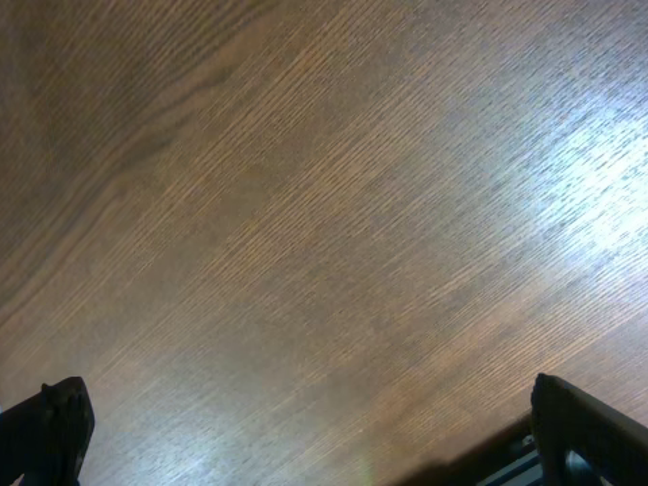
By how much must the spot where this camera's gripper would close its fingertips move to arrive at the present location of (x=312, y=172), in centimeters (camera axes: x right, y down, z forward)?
(-0.2, -7.6, 16.4)

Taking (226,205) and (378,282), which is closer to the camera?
(226,205)

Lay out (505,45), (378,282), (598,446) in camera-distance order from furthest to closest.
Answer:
(378,282) > (505,45) > (598,446)

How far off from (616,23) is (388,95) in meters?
0.119

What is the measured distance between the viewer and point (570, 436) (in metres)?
0.084

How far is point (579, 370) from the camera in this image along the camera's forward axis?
0.312 metres

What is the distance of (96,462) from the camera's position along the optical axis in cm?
34.7

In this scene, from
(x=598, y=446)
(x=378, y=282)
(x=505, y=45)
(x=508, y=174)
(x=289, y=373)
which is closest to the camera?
(x=598, y=446)

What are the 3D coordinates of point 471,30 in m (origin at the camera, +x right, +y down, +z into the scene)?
(0.077, -0.111, 0.231)

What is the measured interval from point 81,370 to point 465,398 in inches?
11.08

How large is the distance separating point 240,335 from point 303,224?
9.3 centimetres

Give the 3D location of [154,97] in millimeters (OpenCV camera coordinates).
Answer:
(-96, -82, 242)

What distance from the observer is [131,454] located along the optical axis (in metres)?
0.343

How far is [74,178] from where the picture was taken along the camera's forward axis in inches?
10.19

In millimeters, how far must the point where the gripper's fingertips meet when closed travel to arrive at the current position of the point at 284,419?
255

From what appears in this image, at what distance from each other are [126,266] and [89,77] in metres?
0.117

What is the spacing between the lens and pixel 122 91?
9.46 inches

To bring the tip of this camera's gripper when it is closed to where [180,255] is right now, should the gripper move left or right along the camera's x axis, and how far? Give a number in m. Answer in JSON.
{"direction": "left", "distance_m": 0.088}

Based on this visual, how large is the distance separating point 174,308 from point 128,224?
6.4cm

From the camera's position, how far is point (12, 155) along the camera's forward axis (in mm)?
254

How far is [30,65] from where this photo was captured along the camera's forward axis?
0.770 ft

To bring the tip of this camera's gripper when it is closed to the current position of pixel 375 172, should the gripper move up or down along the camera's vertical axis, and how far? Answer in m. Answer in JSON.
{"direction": "up", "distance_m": 0.076}

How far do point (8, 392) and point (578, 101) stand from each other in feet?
1.419

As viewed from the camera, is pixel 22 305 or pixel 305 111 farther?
pixel 22 305

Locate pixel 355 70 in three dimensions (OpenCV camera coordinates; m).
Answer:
(0.017, -0.093, 0.238)

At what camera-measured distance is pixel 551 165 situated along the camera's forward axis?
25.8 cm

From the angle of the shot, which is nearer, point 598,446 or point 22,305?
point 598,446
